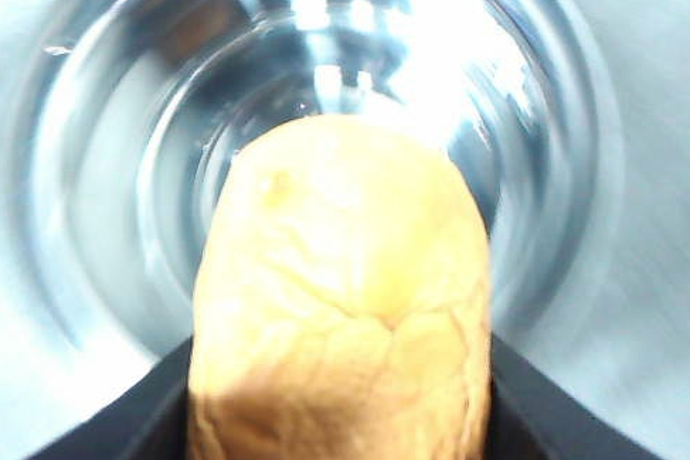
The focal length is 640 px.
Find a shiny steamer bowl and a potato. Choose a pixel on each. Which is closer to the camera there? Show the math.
Shiny steamer bowl: at (312, 67), depth ≈ 32.1 cm
Potato: at (339, 337), depth ≈ 8.8 cm
Comparison: 8.8 < 32.1
Closer to the camera: potato
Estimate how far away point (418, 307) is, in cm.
9.2
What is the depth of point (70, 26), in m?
0.266
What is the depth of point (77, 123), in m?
0.279
